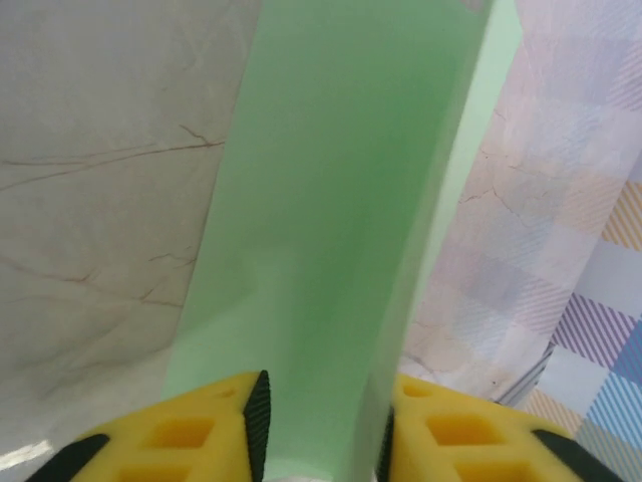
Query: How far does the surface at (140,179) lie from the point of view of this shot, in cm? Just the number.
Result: 8
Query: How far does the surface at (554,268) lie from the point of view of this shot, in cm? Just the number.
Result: 40
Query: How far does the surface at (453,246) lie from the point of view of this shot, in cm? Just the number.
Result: 20
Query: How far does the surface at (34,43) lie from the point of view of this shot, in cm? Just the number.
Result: 6
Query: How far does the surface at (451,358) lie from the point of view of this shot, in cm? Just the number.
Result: 28
